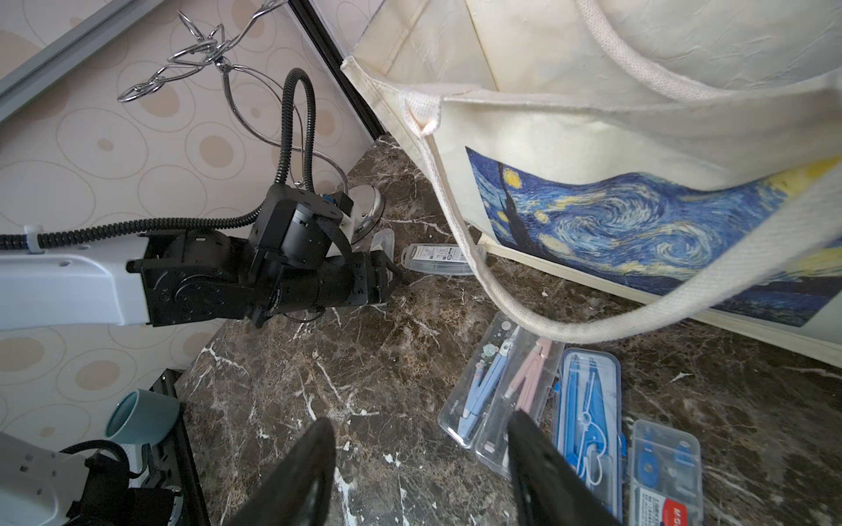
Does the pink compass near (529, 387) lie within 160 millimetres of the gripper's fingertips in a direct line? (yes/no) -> No.
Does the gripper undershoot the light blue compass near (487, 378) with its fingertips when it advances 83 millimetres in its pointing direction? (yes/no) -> Yes.
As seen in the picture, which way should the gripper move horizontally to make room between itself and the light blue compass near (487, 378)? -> Left.
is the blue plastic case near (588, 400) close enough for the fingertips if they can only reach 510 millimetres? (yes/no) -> Yes.
